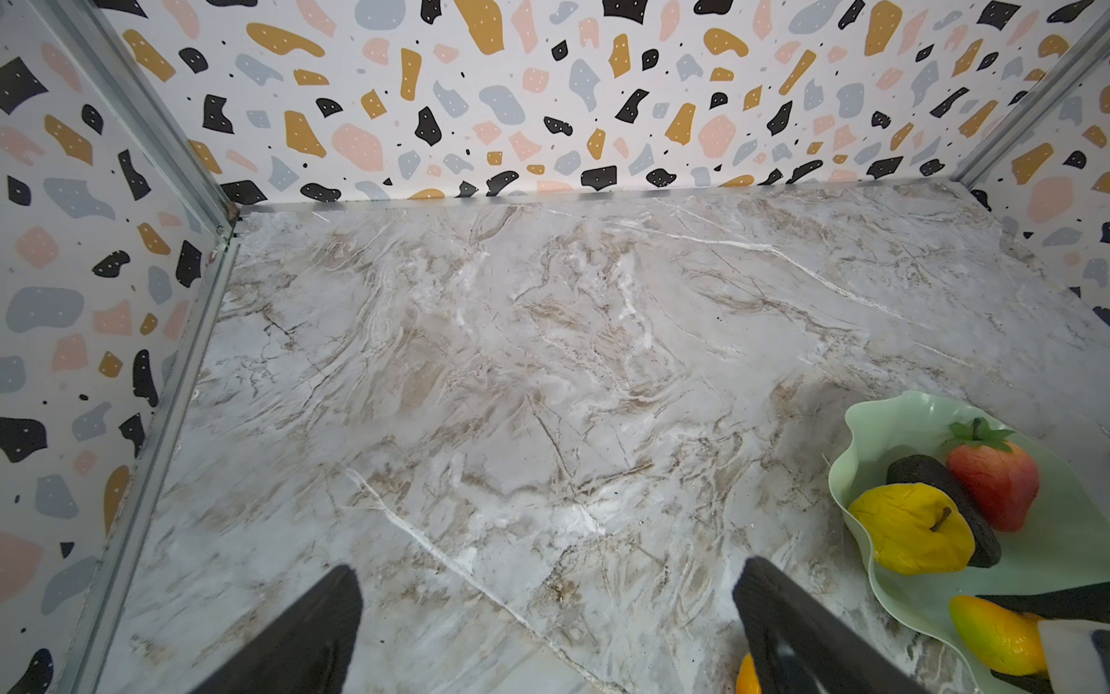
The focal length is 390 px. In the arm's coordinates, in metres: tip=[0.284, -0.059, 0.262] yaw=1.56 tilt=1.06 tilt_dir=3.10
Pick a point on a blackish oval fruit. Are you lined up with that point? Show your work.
Blackish oval fruit: pixel (938, 481)
Going straight down, the gripper lands at: (521, 629)
Error right in the image ~ 0.353 m
Error up in the image ~ 0.098 m
Image right, in the arm's axes = (cos(yaw), sin(yaw)) = (cos(1.56), sin(1.56)) = (0.011, 1.000)
Image up, in the arm's axes = (-sin(yaw), cos(yaw)) = (-1.000, 0.011)
Move = error right * image right + error up * image up = 0.353 * (0.011, 1.000) + 0.098 * (-1.000, 0.011) = (-0.094, 0.354) m
New position = tip + move = (0.284, -0.059) + (-0.094, 0.354) = (0.190, 0.295) m
Distance to move = sqrt((-0.094)**2 + 0.354**2) = 0.366 m
Lined up (within 0.02 m)? 0.366 >= 0.02, so no
